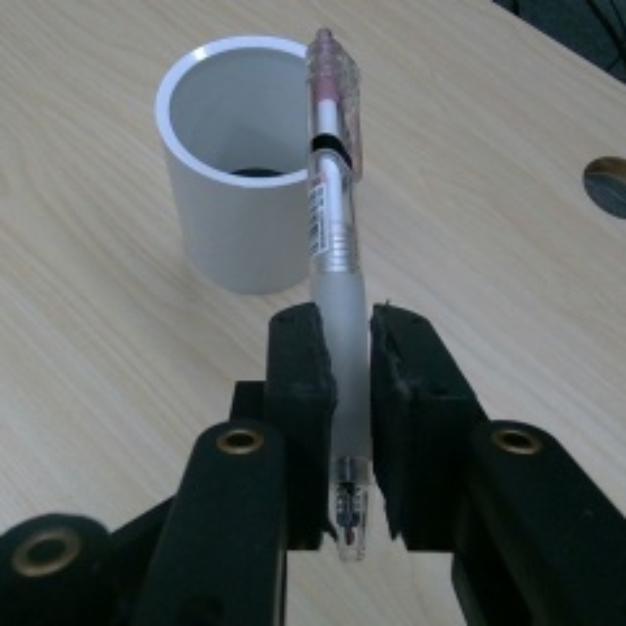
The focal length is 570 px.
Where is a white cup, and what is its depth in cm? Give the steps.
Location: (230, 95)
Edge pixels: (230, 37), (230, 288)
Size in the image = 288 - 37 = 251 px
Physical size: about 12.0 cm
Distance from the camera = focal length * physical size / size in the image = 570 * 12.0 / 251 = 27.3 cm
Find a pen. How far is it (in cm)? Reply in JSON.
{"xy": [337, 296], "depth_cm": 10.8}
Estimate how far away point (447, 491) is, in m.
0.079
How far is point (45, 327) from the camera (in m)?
0.292
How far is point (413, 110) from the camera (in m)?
0.372
